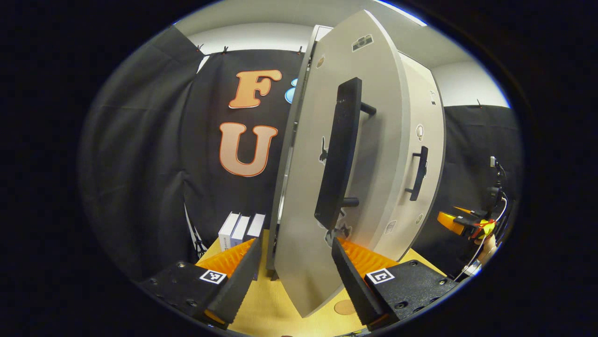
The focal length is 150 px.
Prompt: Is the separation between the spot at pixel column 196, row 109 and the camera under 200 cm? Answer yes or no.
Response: yes

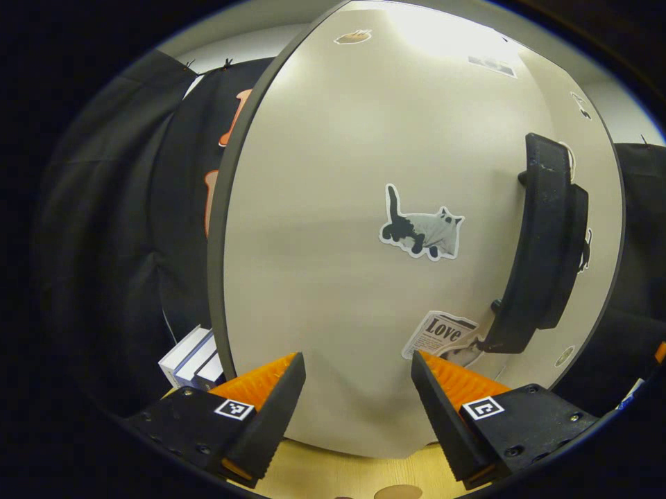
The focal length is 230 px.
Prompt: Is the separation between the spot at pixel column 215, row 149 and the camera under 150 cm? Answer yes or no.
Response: yes

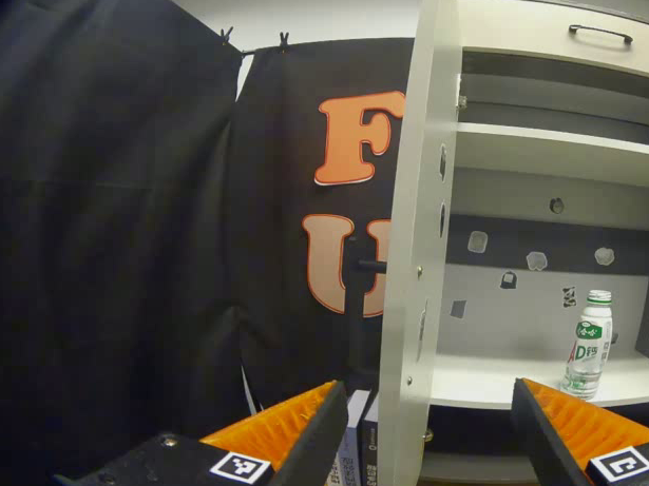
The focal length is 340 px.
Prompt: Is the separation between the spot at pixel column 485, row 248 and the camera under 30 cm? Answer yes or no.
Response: no

